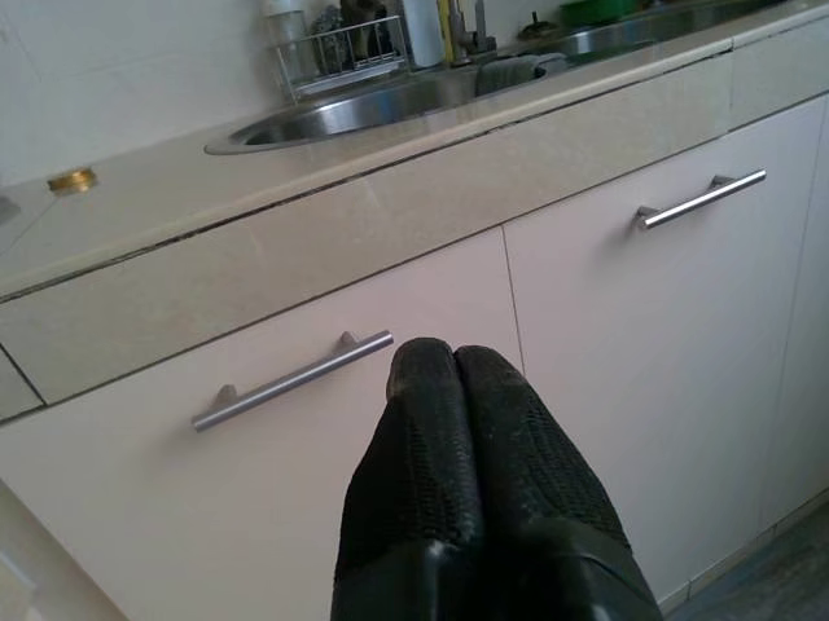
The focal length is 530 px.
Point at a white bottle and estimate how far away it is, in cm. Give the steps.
Pixel: (428, 38)
Opposite edges: (409, 34), (441, 29)
Apparent size = sqrt((441 - 409)^2 + (34 - 29)^2) = 32 px
Actual size: about 5.5 cm
Depth = focal length * actual size / apparent size = 530 * 5.5 / 32 = 91.1 cm
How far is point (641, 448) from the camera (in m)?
0.626
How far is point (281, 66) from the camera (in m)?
0.798
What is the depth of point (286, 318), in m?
0.367
